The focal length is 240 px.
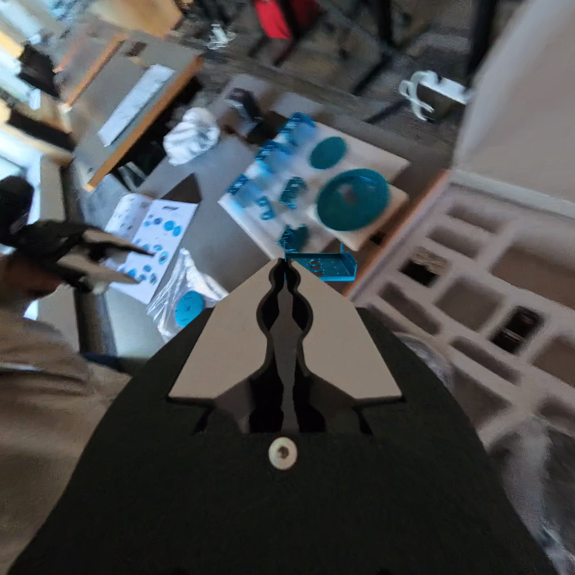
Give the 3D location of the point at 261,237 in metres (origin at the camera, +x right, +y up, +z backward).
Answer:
(-0.053, 0.103, -0.497)

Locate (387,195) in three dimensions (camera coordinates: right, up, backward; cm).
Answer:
(15.8, 14.6, -38.1)

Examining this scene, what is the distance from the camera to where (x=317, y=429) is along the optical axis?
0.335m

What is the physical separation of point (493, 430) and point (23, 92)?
6564 millimetres

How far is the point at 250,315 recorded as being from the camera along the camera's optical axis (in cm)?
9.2

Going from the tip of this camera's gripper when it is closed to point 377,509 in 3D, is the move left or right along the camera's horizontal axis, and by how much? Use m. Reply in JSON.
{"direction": "right", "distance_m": 0.017}

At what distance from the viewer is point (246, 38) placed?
2.548 metres

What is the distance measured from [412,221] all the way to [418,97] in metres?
1.465

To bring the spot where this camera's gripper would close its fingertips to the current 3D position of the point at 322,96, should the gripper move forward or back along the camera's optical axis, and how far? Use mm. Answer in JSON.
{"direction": "forward", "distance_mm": 1579}

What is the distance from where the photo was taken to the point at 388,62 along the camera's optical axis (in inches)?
60.42

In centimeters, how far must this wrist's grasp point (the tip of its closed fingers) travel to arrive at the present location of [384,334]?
8.3

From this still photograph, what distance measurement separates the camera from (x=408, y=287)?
282 millimetres

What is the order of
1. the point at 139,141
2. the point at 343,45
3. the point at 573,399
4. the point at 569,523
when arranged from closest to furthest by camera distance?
the point at 569,523, the point at 573,399, the point at 139,141, the point at 343,45

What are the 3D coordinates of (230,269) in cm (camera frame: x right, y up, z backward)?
(-12.1, 3.9, -51.1)

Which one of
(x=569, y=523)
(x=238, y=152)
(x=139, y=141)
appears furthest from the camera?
(x=139, y=141)

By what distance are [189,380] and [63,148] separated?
6.140ft

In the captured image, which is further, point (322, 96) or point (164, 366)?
point (322, 96)

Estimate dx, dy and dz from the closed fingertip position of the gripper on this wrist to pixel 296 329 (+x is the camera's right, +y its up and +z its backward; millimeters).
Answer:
(15, -85, -248)

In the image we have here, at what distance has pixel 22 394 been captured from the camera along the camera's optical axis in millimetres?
321

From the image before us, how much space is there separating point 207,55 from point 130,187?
8.063ft

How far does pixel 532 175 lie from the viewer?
245 mm

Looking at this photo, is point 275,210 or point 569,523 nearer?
point 569,523

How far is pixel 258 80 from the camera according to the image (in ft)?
2.320

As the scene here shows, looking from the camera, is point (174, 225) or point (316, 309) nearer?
point (316, 309)

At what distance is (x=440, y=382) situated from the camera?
0.068m

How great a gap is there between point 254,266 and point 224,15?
3.900m

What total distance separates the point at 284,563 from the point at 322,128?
0.624 meters
